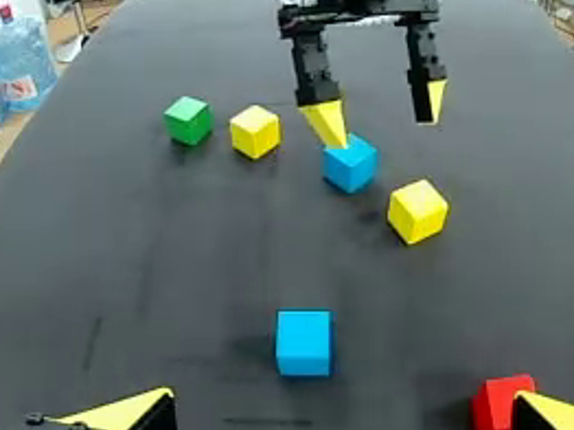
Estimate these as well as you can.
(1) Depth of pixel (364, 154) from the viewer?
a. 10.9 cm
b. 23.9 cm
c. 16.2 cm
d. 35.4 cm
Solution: d
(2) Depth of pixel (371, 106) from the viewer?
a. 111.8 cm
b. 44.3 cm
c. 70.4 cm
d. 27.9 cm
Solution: b
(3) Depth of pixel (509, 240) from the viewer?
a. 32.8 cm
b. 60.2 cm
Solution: a
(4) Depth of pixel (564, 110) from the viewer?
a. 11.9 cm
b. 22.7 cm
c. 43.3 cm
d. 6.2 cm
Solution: c
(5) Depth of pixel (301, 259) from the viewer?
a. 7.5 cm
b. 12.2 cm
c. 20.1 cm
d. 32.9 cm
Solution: d
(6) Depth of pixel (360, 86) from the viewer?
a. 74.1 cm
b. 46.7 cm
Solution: b
